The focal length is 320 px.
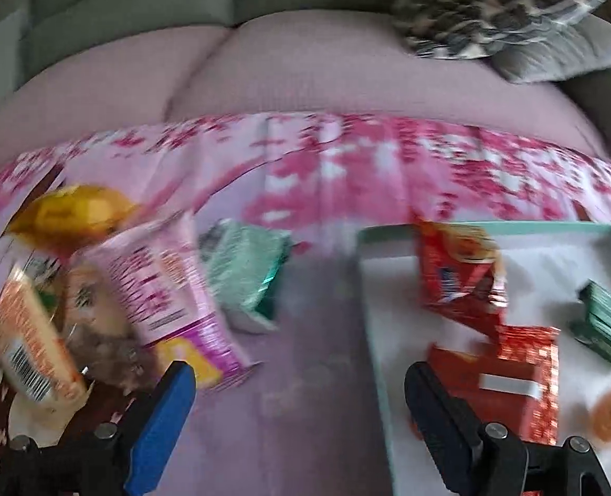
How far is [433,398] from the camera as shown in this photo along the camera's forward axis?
0.08 metres

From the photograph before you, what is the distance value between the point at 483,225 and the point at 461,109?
0.23 metres

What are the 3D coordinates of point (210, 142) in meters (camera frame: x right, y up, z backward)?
(-0.092, 0.104, -0.294)

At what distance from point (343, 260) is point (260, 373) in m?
0.09

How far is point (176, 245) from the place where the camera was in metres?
0.15

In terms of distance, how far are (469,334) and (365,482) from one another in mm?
109

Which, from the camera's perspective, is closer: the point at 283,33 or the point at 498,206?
the point at 498,206

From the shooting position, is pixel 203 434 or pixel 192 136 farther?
pixel 192 136

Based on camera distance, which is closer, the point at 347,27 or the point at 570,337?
the point at 570,337

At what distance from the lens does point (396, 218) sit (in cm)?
23.5

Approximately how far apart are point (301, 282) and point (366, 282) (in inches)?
1.64

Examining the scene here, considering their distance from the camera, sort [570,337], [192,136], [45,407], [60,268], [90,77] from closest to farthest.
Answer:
[45,407] → [570,337] → [60,268] → [192,136] → [90,77]

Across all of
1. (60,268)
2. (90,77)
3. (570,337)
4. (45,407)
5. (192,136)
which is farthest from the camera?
(90,77)

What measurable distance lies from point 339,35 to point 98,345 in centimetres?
55.8

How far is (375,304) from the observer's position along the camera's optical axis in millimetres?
192

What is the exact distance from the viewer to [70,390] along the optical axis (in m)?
0.12

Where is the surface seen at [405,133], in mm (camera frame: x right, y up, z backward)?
(101, 118, -303)

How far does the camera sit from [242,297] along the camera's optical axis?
6.74 inches

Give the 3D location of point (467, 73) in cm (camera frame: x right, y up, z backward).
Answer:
(24.4, 27.1, -39.2)

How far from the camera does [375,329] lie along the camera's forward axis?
7.19 inches

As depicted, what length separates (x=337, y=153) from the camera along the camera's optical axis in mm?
282

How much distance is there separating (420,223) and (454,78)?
345 mm

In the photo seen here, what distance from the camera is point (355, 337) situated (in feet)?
0.60
